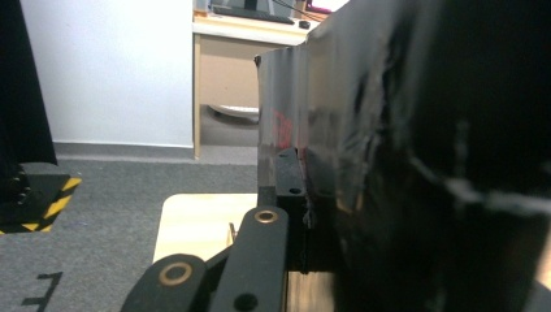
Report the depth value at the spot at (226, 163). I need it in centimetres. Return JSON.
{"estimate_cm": 159.9}
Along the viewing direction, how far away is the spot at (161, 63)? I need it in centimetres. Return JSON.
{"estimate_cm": 132.8}
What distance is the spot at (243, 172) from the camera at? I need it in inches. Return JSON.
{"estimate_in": 61.1}
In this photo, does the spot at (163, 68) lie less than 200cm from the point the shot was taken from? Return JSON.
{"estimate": true}
